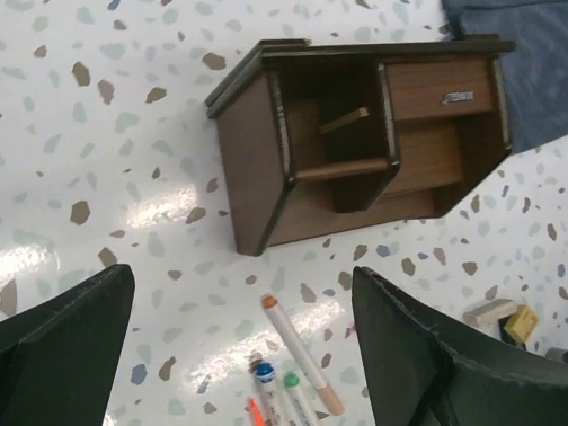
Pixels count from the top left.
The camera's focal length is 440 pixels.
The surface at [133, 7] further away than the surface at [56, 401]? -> Yes.
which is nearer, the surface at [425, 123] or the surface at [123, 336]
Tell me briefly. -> The surface at [123, 336] is closest.
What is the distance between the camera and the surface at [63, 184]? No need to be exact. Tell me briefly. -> The depth is 0.33m.
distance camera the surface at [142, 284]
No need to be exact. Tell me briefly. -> About 0.35m.
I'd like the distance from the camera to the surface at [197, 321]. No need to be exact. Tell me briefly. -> I'd estimate 0.36m.
